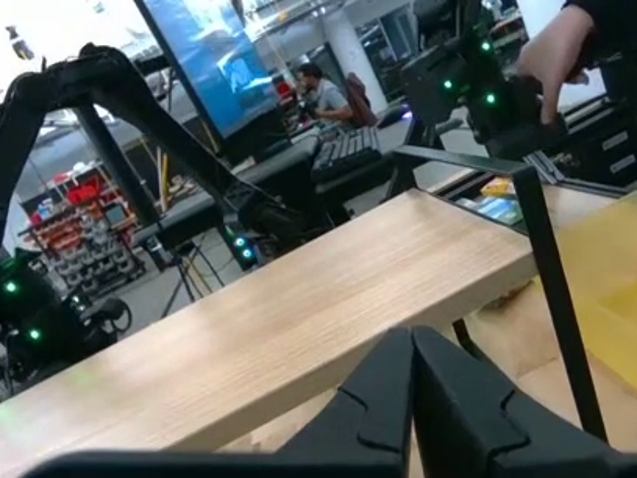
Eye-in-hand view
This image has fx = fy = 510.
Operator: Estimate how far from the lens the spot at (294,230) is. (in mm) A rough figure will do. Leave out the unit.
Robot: 778
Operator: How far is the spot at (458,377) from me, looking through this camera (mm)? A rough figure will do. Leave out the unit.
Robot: 77
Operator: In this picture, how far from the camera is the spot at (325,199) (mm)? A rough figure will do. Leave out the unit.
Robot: 1108
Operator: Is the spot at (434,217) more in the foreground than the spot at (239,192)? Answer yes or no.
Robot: Yes.
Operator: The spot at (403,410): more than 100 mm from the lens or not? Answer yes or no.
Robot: No.
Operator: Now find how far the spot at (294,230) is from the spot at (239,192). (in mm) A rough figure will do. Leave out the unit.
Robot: 98
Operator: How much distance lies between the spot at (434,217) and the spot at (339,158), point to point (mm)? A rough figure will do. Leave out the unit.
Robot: 815
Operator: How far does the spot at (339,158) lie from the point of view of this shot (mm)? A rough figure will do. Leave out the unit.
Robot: 1100
